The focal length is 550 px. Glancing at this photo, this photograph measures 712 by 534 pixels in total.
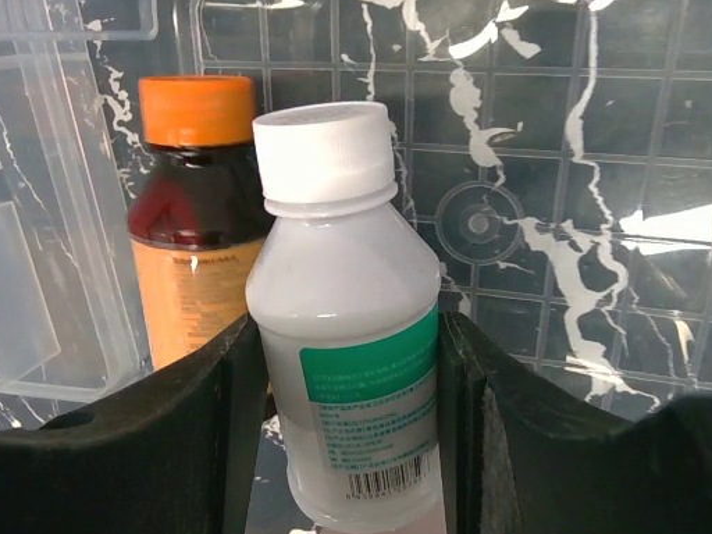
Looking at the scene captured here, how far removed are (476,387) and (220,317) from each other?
0.082 metres

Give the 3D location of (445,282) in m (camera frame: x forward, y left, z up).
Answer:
(0.172, -0.028, -0.005)

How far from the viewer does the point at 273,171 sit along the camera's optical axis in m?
0.114

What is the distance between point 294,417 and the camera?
0.429 ft

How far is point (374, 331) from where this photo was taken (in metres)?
0.115

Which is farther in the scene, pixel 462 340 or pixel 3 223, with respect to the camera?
pixel 3 223

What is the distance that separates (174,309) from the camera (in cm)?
15.1

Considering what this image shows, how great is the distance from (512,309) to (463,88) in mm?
68

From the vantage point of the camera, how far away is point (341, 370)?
11.8 cm

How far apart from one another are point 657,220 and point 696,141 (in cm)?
2.3

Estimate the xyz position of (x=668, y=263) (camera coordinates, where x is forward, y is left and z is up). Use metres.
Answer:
(0.148, -0.088, 0.001)

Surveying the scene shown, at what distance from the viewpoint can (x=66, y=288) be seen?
0.224 m

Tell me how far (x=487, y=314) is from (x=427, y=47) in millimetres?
82

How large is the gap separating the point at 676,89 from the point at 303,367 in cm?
11.5

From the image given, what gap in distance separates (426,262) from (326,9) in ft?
0.264

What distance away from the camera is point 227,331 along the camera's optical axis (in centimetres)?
12.4

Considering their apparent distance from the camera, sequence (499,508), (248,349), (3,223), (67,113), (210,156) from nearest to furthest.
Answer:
(499,508), (248,349), (210,156), (67,113), (3,223)

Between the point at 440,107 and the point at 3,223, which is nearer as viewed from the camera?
the point at 440,107

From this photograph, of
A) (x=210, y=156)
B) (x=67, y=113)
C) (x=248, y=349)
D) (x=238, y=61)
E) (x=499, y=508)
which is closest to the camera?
(x=499, y=508)

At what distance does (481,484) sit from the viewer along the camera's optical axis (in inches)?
3.37

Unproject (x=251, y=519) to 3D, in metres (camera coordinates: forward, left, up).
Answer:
(0.242, 0.046, -0.110)

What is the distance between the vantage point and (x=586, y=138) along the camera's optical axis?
0.470 ft
